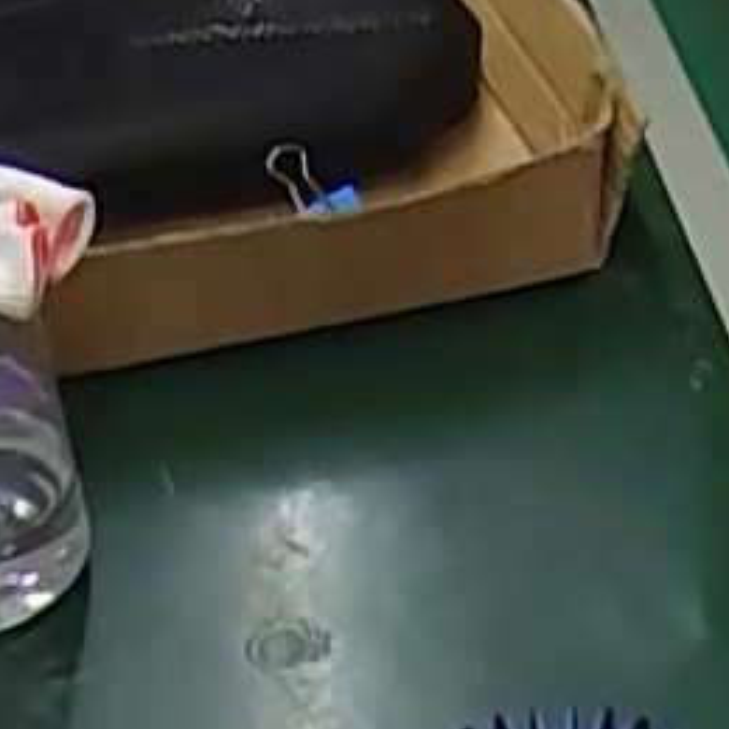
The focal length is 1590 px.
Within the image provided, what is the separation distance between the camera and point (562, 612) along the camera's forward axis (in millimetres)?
452

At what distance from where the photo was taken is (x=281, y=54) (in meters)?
0.629

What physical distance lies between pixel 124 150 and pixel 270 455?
12.4cm

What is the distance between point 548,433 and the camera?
0.525 meters

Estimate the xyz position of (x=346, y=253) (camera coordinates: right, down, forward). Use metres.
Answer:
(-0.006, -0.036, 0.528)

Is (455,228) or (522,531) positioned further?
(455,228)

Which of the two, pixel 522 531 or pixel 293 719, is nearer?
pixel 293 719

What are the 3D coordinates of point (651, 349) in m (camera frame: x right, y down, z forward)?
(0.098, -0.005, 0.539)

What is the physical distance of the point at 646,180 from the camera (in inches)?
23.43

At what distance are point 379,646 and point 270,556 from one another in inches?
1.84

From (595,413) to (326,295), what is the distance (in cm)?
9.9

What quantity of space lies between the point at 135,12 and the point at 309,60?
69mm

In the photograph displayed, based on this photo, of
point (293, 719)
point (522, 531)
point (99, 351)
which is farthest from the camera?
point (99, 351)

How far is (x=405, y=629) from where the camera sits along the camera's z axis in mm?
453

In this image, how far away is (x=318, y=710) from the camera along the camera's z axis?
42.8cm

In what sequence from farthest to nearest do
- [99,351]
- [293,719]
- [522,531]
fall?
[99,351]
[522,531]
[293,719]

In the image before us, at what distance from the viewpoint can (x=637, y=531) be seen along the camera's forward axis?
47.4 centimetres

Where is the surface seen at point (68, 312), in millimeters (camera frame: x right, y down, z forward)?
(-94, -16, 517)

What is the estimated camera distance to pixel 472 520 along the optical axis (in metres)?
0.493

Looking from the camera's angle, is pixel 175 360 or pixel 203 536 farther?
pixel 175 360

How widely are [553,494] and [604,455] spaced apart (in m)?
0.024

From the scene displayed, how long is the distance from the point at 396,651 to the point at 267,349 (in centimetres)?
14.4

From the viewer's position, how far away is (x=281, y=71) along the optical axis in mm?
631
